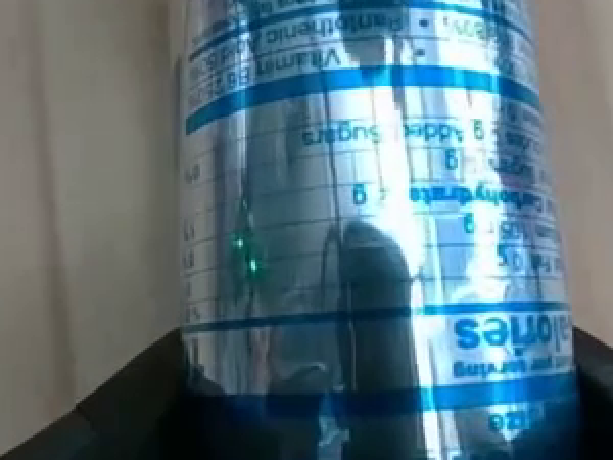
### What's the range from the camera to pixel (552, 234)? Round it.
0.08 metres

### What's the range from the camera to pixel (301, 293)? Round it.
0.07 metres

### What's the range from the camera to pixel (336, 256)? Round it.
0.07 metres

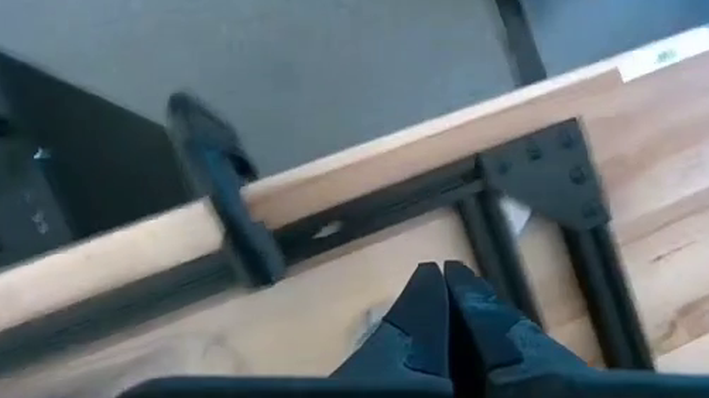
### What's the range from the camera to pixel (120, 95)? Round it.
1.04 metres

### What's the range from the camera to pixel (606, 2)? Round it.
1.10 metres

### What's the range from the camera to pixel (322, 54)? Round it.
1.06 metres

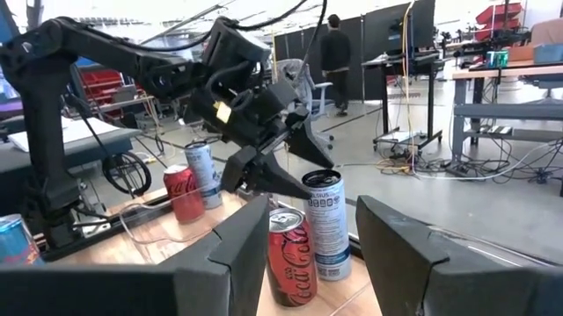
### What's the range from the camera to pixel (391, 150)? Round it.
3.11 metres

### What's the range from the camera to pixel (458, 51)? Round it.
2.56 metres

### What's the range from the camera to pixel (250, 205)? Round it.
0.09 metres

